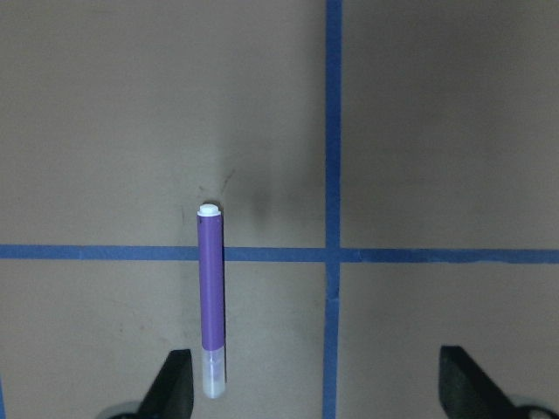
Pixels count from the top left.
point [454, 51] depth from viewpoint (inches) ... 10.0
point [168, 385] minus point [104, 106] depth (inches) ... -5.5
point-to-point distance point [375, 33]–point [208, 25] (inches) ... 4.1
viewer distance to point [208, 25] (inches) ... 9.9
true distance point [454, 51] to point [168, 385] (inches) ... 9.7
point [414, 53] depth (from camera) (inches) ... 10.0
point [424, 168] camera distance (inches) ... 10.5
